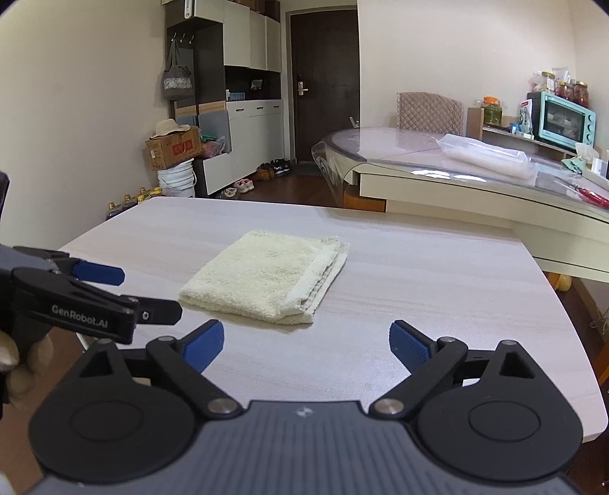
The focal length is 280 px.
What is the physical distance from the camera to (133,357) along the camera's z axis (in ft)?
0.25

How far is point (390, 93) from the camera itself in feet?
5.03

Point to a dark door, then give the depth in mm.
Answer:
(323, 87), 2933 mm

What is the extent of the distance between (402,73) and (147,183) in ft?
6.52

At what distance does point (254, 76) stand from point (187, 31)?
1149mm

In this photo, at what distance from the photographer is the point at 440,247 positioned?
14.06 inches

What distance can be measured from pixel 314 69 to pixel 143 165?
230.0 centimetres

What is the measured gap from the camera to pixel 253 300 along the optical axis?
246mm

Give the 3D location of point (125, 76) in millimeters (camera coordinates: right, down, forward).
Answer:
(-1305, -1318, 1427)

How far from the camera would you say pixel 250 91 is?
2.83 meters

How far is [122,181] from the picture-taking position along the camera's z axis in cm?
168.6

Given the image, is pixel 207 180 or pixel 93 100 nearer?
pixel 93 100

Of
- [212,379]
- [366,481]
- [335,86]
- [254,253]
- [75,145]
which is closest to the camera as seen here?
[366,481]

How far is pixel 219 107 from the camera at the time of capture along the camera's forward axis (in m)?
2.17

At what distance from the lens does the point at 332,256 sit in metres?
0.31

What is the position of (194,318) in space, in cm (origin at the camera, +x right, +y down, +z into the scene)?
(-10.5, 5.8, 25.0)

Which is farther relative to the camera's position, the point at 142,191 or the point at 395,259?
the point at 142,191

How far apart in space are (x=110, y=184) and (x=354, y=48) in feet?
9.39
